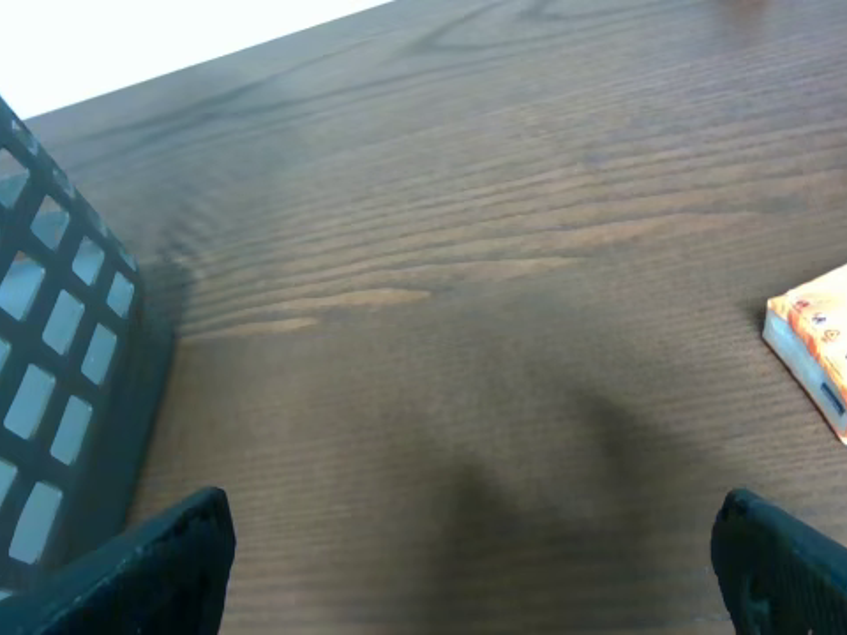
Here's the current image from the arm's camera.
In camera coordinates, the grey basket @ 34,343 has a depth of 8.3 inches.
Laterally, the grey basket @ 34,343 lies away from the gripper tips by 6.3 inches to the left.
